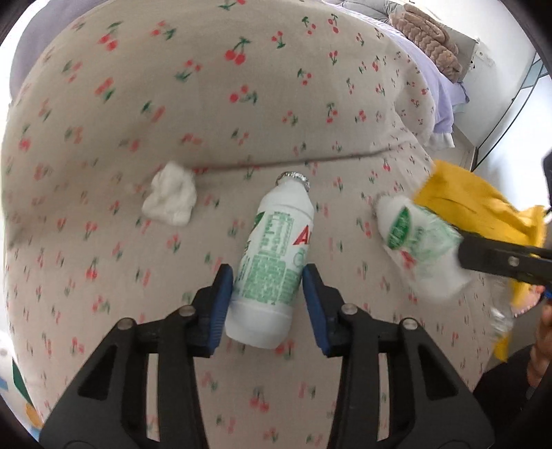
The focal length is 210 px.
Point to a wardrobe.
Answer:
(510, 103)

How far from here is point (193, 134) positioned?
0.405ft

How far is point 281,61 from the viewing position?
10.7cm

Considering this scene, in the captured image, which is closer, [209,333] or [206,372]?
[209,333]

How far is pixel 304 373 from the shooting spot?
4.41 inches

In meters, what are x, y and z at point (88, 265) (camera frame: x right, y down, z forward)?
(-0.141, 0.038, 0.120)

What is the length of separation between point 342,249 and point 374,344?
0.109 meters

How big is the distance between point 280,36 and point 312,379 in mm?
223

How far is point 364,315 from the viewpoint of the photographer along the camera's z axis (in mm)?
72

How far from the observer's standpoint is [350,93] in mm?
148

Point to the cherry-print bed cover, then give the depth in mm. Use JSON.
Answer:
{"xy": [206, 110], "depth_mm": 113}

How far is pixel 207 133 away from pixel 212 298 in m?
0.100

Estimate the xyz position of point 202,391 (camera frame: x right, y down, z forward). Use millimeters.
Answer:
(-41, 111, 97)

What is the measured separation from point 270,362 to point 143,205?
0.464 ft

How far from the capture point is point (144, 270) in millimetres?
129

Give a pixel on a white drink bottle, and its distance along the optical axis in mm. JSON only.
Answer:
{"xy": [272, 255], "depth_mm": 115}

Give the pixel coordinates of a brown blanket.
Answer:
(428, 37)

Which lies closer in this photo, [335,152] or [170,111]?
[170,111]

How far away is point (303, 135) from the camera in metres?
0.158

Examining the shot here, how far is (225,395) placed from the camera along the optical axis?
0.098 metres

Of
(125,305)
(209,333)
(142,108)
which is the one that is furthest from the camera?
(125,305)

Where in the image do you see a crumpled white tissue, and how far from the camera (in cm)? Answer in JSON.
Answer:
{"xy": [171, 198], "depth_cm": 14.2}
